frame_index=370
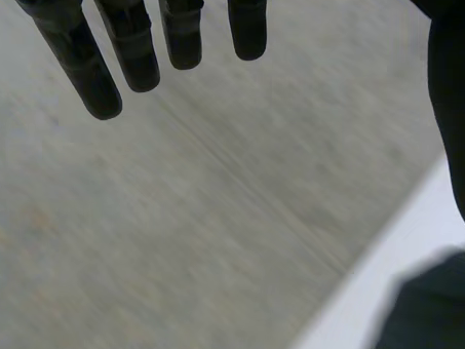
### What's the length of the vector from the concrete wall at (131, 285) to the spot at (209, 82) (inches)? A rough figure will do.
13

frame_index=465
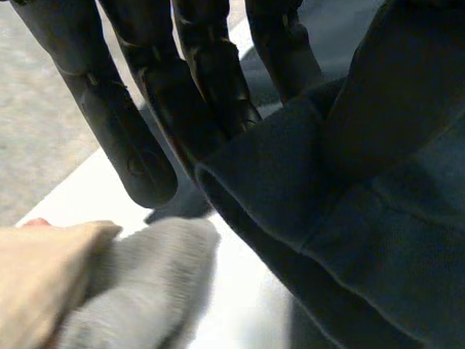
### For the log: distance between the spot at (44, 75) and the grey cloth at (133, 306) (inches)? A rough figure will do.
22

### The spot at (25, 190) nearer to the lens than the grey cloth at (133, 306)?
no

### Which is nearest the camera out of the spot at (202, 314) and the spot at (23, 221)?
spot at (202, 314)

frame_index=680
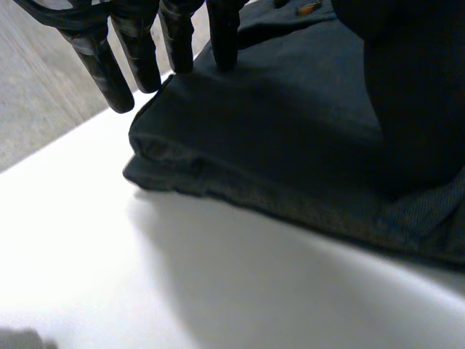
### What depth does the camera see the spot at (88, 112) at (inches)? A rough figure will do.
21

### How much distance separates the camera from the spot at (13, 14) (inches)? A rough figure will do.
17

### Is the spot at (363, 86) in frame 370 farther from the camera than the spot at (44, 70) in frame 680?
yes

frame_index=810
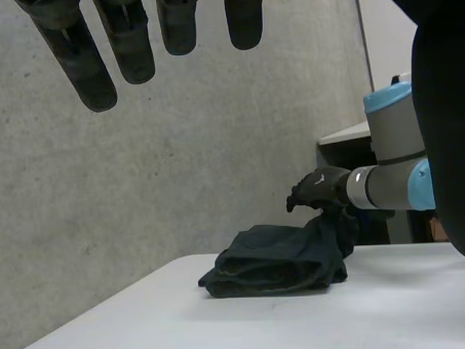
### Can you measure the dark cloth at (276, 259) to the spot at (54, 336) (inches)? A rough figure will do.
16

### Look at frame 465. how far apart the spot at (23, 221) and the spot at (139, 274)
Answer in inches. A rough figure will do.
20

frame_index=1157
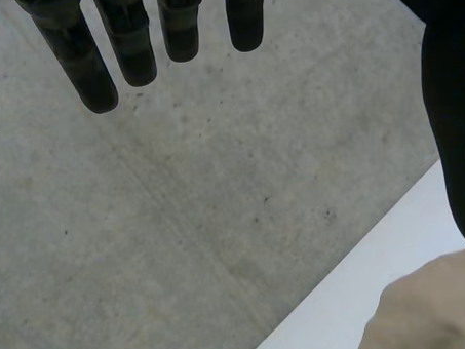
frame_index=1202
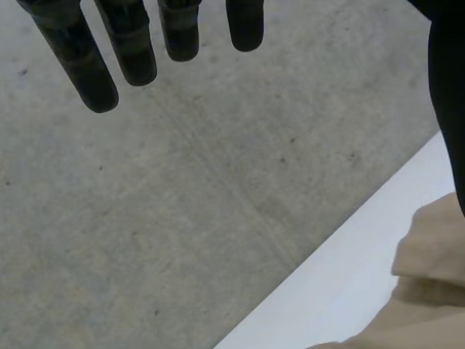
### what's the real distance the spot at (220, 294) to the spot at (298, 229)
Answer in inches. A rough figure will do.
7

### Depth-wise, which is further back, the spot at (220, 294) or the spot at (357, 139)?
spot at (357, 139)

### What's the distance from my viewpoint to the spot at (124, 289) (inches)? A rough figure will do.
23

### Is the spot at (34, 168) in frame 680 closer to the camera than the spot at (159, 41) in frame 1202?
yes

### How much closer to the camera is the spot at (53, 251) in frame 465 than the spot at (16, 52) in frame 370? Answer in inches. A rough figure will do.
13

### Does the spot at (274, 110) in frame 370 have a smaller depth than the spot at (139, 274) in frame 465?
no

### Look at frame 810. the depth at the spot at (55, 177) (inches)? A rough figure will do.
30

